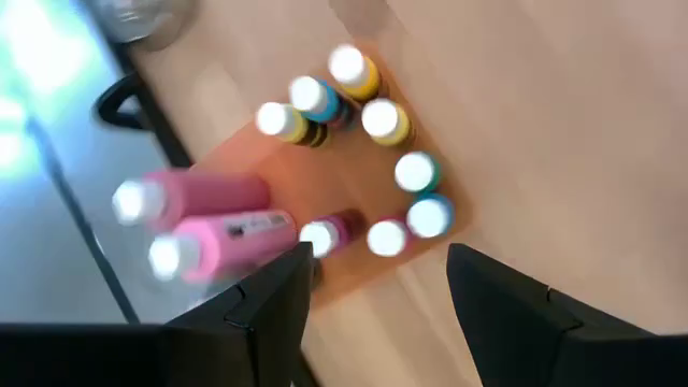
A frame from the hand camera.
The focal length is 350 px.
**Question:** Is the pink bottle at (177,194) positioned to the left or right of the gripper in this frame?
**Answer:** Left, that's it.

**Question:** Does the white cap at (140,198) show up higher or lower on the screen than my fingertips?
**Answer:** The white cap at (140,198) is higher in the frame.

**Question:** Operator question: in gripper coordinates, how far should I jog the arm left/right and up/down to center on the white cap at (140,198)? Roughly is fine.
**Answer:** Shift 16 cm to the left and 3 cm down.

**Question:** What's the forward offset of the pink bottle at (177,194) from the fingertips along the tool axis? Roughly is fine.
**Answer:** Roughly 16 cm ahead of the tips.

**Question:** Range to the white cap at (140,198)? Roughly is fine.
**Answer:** Maybe 25 cm.

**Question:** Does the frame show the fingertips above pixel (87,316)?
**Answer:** Yes.

